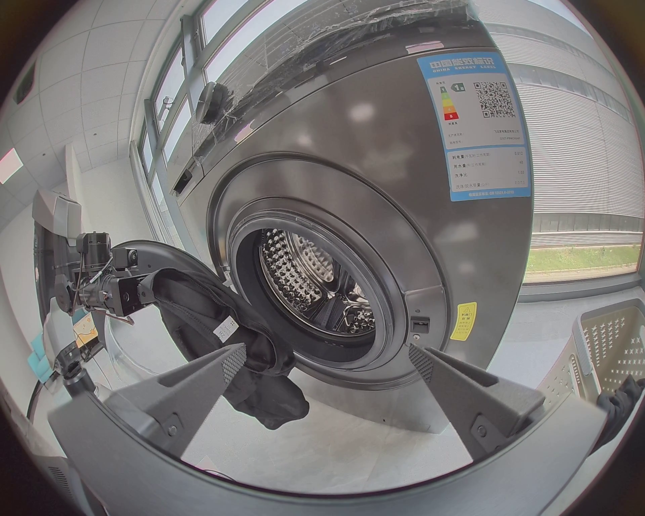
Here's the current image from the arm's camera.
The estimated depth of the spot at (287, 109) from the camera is 0.128 meters.
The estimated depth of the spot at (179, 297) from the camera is 0.178 meters.
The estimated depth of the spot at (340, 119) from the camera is 0.116 meters.
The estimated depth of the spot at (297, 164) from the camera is 0.157 meters.
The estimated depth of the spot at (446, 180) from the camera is 0.103 meters.
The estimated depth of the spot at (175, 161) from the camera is 0.264 meters.
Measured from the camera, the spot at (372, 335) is 0.314 meters away.
